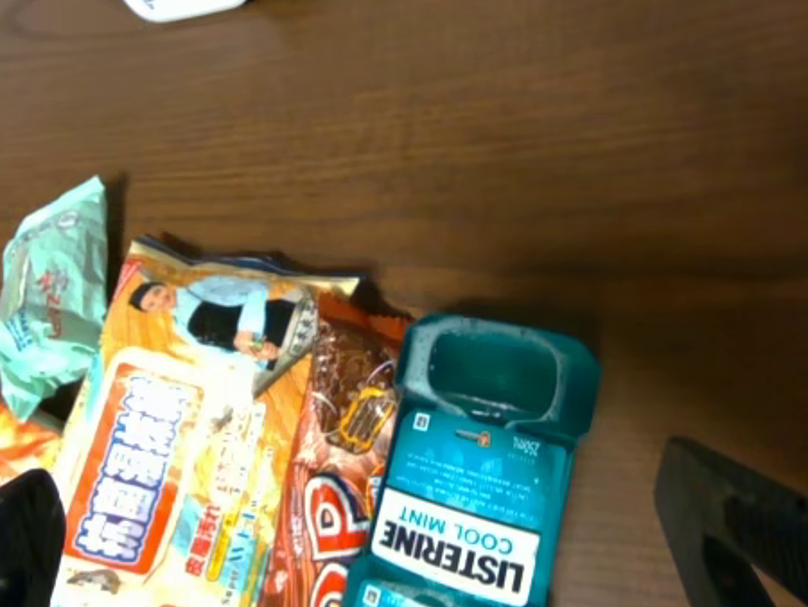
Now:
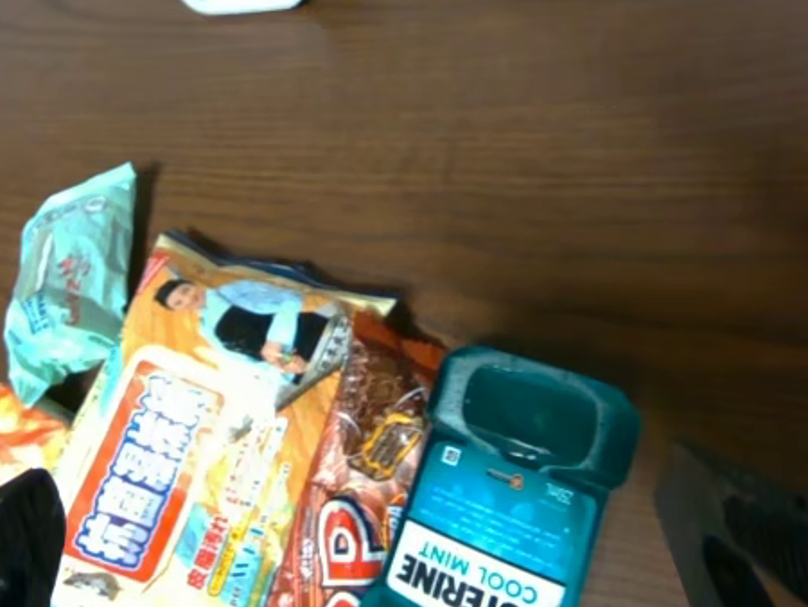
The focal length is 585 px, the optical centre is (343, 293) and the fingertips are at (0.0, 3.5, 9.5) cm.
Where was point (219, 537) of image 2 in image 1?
[213, 525]
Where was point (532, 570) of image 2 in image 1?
[506, 522]
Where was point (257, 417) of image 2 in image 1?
[237, 406]
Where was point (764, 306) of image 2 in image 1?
[717, 243]
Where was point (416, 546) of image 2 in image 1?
[395, 512]
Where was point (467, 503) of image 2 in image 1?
[439, 465]
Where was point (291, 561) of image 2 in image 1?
[283, 540]
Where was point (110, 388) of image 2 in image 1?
[94, 394]
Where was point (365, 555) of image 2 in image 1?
[350, 526]
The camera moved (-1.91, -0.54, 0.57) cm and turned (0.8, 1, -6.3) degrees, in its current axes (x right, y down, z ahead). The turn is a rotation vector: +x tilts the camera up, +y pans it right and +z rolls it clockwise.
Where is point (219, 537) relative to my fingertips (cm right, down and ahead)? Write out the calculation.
Match in image 1: (213, 525)
Lens distortion: small
With the camera's turn undone = (213, 525) rotated by (-0.8, -1, 6.3) degrees = (176, 519)
Parallax in x = 176 - 219 = -43 px
Pixels from centre = 176 - 343 = -167 px
Depth = (focal length * move right - pixels from centre * move ahead) / parallax = (585 * (-1.91) - (-167) * 0.57) / (-43) = (-1117.35 - (-95.19)) / (-43) = -1022.16 / (-43) = 23.8 cm
Right of the camera = (x - centre x) * depth / focal length = (219 - 343) * 23.8 / 585 = -5.0 cm
Down from the camera = (y - centre y) * depth / focal length = (537 - 293) * 23.8 / 585 = 9.9 cm
Offset = (right, down, depth) - fingertips = (-5.0, 9.9, 23.8) - (0.0, 3.5, 9.5) = (-5.0, 6.4, 14.3) cm
Is that point where the fingertips would close? no
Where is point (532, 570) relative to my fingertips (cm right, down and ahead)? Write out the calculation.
Match in image 1: (506, 522)
Lens distortion: small
With the camera's turn undone = (506, 522) rotated by (-0.8, -1, 6.3) degrees = (469, 546)
Parallax in x = 469 - 532 = -63 px
Pixels from centre = 469 - 343 = 126 px
Depth = (focal length * move right - pixels from centre * move ahead) / parallax = (585 * (-1.91) - 126 * 0.57) / (-63) = (-1117.35 - 71.82) / (-63) = -1189.17 / (-63) = 18.9 cm
Right of the camera = (x - centre x) * depth / focal length = (532 - 343) * 18.9 / 585 = 6.1 cm
Down from the camera = (y - centre y) * depth / focal length = (570 - 293) * 18.9 / 585 = 8.9 cm
Offset = (right, down, depth) - fingertips = (6.1, 8.9, 18.9) - (0.0, 3.5, 9.5) = (6.1, 5.4, 9.4) cm
Is that point where the fingertips would close? no
